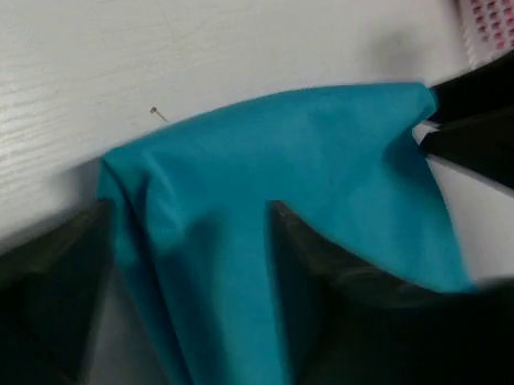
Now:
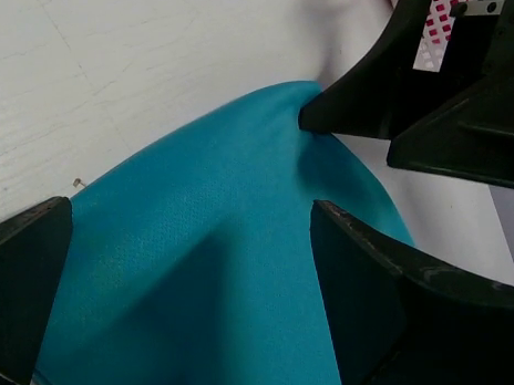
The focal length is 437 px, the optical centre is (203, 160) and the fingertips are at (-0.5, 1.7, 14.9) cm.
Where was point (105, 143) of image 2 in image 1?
[179, 83]
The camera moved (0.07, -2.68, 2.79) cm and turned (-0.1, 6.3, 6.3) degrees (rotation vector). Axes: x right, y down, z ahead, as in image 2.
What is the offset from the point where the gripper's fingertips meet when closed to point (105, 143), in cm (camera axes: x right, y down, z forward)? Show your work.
In image 1: (179, 83)
Lens distortion: small
Corrected for the turn = (179, 83) rotated by (0.1, -6.3, -6.3) degrees = (122, 87)
Parallax in y = 87 − 143 = -56 px
Pixels from centre = 87 − 160 = -73 px
Depth = (focal length × move down − pixels from centre × move ahead) / parallax = (437 × (-2.68) − (-73) × 2.79) / (-56) = (-1171.16 − (-203.67)) / (-56) = -967.49 / (-56) = 17.3 cm
Right of the camera = (x − centre x) × depth / focal length = (105 − 203) × 17.3 / 437 = -3.9 cm
Down from the camera = (y − centre y) × depth / focal length = (143 − 160) × 17.3 / 437 = -0.7 cm
Offset = (right, down, depth) − fingertips = (-3.9, -0.7, 17.3) − (-0.5, 1.7, 14.9) = (-3.4, -2.4, 2.4) cm
Between the fingers? no
